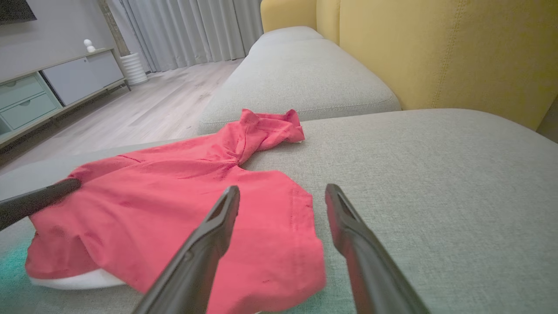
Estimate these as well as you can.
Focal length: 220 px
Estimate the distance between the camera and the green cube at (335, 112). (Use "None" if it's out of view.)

None

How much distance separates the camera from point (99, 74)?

2.170 m

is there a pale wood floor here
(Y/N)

Y

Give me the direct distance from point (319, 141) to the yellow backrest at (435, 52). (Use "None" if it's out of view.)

0.366 m

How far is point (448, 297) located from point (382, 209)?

0.081 m

